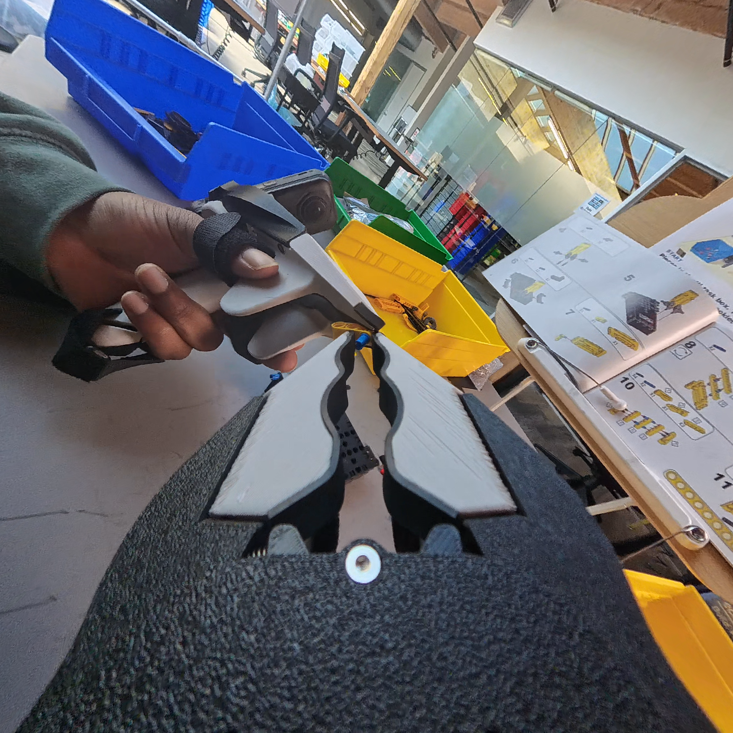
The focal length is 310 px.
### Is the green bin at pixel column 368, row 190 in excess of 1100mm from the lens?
no

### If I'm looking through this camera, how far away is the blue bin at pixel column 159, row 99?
I'd say 457mm.

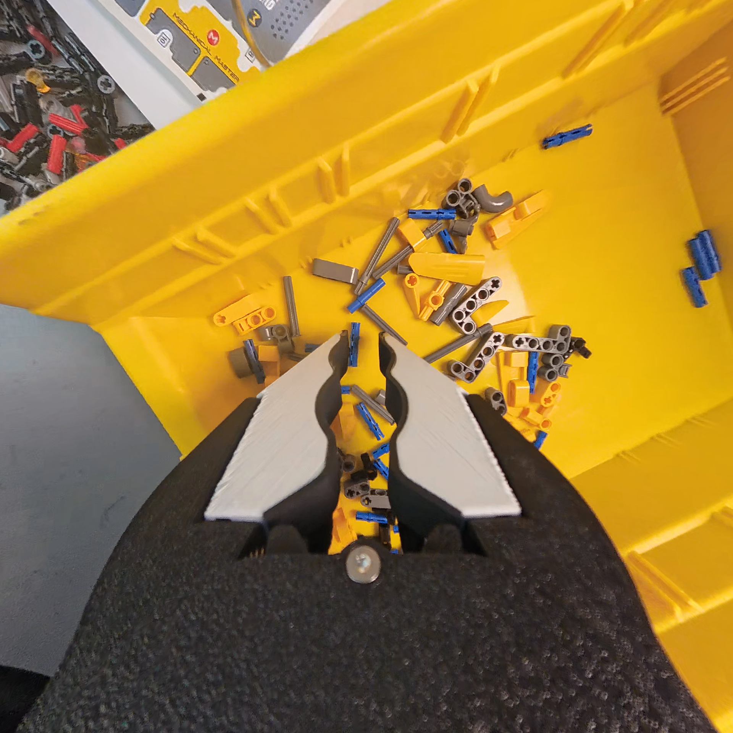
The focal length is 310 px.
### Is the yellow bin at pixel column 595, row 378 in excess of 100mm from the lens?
yes

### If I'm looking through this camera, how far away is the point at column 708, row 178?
I'd say 155mm.

